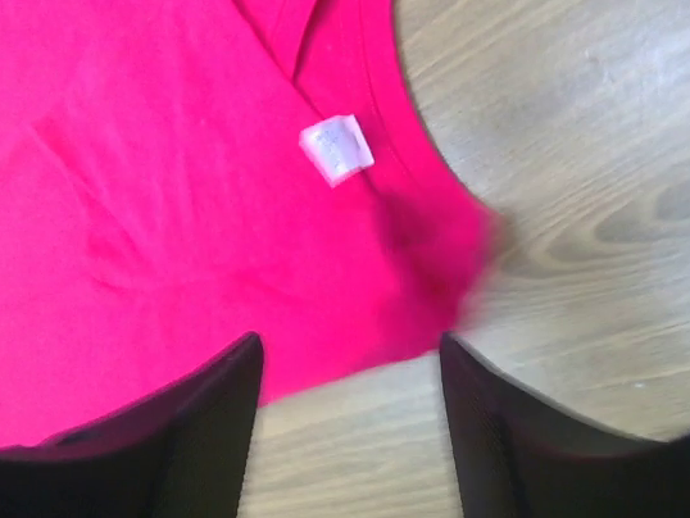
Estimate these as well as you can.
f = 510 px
* **the pink cloth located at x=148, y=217 lateral displacement from the fingertips:** 13 cm to the left.
* **the small white label lateral offset from the fingertips:** 1 cm to the left.
* **axial distance tip to the pink cloth:** 15 cm.
* **fingers to the small white label forward along the approach axis:** 11 cm.
